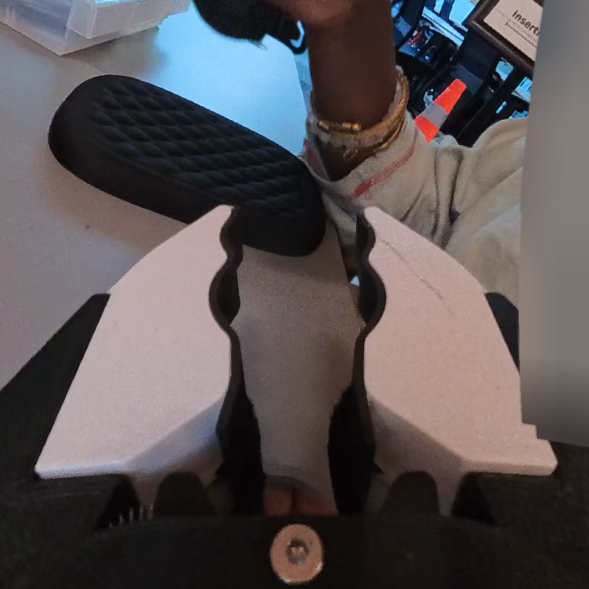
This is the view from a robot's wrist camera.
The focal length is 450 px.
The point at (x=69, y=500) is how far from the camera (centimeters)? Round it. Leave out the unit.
6
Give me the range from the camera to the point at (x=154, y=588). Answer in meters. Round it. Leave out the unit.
0.05
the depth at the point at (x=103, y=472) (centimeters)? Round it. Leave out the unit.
7
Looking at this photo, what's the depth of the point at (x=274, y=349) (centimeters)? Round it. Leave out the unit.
23
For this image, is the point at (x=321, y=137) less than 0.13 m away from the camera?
no
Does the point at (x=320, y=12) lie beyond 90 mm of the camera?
yes
